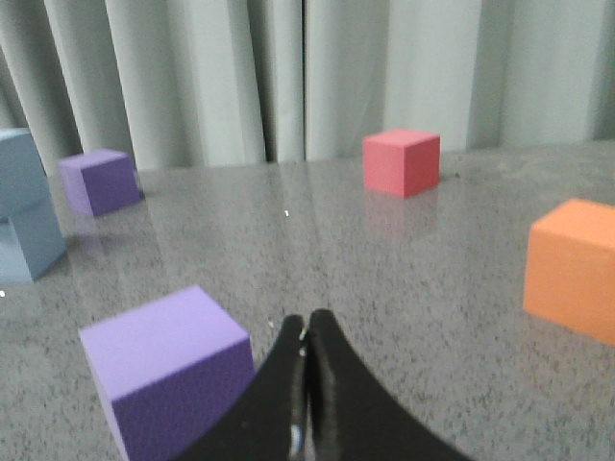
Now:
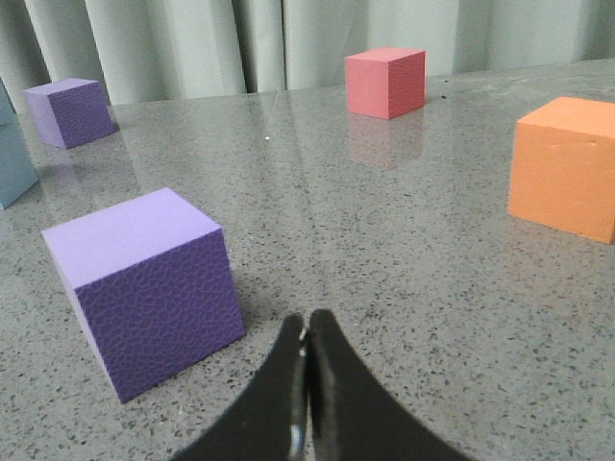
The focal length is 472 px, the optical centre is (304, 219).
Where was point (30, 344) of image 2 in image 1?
[56, 433]
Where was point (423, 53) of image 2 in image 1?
[438, 138]
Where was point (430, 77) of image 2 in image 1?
[445, 154]
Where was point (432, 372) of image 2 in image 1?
out of view
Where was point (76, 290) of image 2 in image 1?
[112, 402]
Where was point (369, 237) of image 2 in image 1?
[386, 329]
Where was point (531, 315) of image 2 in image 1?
[549, 427]
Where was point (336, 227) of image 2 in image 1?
[354, 315]
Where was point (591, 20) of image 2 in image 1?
[601, 103]
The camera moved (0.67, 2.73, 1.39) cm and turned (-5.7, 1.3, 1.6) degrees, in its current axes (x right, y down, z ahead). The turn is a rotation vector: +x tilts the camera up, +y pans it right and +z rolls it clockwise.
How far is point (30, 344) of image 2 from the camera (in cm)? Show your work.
Same point in image 1: (56, 433)
Lens distortion: small
Without the rotation = (56, 433) rotated by (5.7, -1.3, -1.6) degrees = (58, 387)
Disparity in y = 387 - 344 = 43 px
Pixels from centre = 387 - 219 = 168 px
Depth = (focal length * move down - pixels from centre * move ahead) / disparity = (472 * 2.73 - 168 * 1.39) / 43 = (1288.56 - 233.52) / 43 = 1055.04 / 43 = 24.5 cm
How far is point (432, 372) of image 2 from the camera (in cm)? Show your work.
Same point in image 1: out of view, so can't triangulate
Depth ~ 19.9 cm
